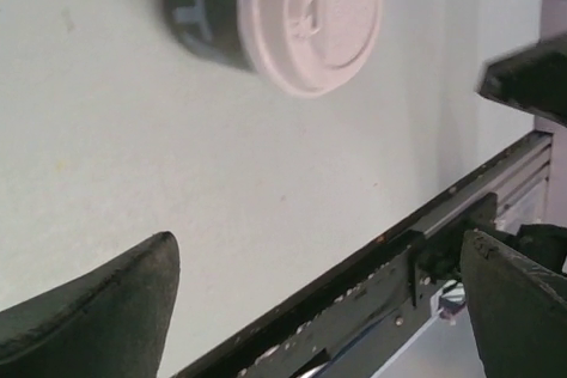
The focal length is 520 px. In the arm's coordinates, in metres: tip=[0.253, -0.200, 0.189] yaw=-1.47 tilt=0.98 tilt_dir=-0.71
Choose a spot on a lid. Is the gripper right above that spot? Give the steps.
Lid: pixel (312, 24)
Going straight down, the gripper lands at: (65, 150)
Gap right in the picture ≈ 0.078 m
Gap up in the picture ≈ 0.062 m
Picture right, in the arm's axes = (cos(yaw), sin(yaw)) = (cos(-1.47), sin(-1.47)) = (0.101, -0.995)
Picture up, in the arm's axes = (-sin(yaw), cos(yaw)) = (0.995, 0.101)
Move = gap right × picture right + gap up × picture up = 0.078 × (0.101, -0.995) + 0.062 × (0.995, 0.101) = (0.070, -0.071) m
Target = tip + move = (0.253, -0.200) + (0.070, -0.071) = (0.323, -0.271) m
Distance to move = √(0.070² + (-0.071)²) = 0.100 m
Lined up (within 0.02 m)? 0.100 ≥ 0.02, so no
